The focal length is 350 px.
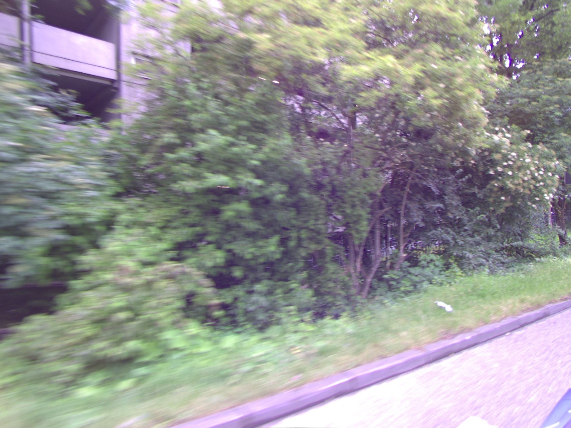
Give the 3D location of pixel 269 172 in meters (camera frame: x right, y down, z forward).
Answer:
(-0.27, -0.69, 6.20)

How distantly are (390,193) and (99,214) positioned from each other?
6492 millimetres

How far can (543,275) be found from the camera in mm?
6923

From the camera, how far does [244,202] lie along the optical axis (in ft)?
18.5

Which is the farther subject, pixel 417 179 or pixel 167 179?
pixel 417 179

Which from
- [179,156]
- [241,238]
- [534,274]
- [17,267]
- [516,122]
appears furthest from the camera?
[516,122]

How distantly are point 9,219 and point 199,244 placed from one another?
8.71ft

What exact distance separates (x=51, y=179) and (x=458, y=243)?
808 centimetres

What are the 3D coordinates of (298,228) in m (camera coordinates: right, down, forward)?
(0.26, 0.25, 6.73)

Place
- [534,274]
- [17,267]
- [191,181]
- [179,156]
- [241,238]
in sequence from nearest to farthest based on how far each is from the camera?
[17,267] → [191,181] → [179,156] → [241,238] → [534,274]

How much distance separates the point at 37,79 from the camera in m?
3.05

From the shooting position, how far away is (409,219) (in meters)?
8.62

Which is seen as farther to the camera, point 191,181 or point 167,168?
point 167,168

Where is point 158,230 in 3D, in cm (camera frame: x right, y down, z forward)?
(-176, 23, 500)

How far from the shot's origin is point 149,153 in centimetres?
655

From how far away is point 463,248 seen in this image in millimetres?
8277

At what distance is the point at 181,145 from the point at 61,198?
181cm

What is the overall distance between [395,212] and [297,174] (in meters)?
3.86

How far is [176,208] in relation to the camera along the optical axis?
5.44m

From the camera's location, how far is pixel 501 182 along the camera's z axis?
27.4 feet

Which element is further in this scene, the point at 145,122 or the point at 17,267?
the point at 145,122

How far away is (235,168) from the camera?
5.00 metres

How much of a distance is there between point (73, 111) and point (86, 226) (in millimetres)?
3005
